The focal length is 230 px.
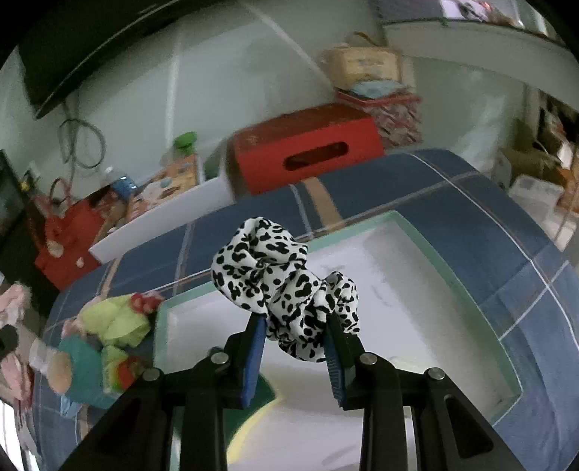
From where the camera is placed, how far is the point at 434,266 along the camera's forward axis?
0.190 meters

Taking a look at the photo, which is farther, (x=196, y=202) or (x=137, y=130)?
(x=137, y=130)

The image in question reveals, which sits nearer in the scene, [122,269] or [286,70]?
[122,269]

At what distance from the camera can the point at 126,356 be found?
0.201 metres

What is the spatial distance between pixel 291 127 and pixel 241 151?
142mm

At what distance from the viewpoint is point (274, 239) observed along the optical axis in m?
0.115

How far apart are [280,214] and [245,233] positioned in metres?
0.225

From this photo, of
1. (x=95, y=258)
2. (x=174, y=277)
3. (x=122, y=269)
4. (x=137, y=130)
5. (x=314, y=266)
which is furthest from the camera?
(x=137, y=130)

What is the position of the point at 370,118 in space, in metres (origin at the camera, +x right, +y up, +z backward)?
(0.185, 0.276, -0.464)

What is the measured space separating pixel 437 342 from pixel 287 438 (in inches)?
5.87

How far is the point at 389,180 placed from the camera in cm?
33.0

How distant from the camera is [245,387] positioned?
62 mm

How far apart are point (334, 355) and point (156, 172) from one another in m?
0.787

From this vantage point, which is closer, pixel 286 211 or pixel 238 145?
pixel 286 211

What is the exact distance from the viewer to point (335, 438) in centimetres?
12.3

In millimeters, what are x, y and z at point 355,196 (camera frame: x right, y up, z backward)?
(96, 57, -323)

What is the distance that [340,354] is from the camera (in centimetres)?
7.5

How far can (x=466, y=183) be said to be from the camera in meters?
0.275

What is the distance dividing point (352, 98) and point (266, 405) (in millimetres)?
663

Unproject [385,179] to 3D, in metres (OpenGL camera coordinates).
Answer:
(0.152, 0.091, -0.336)

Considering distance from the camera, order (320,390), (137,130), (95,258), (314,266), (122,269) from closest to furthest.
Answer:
1. (320,390)
2. (314,266)
3. (122,269)
4. (95,258)
5. (137,130)

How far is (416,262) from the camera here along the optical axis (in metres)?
0.210

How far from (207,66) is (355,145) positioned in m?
0.479
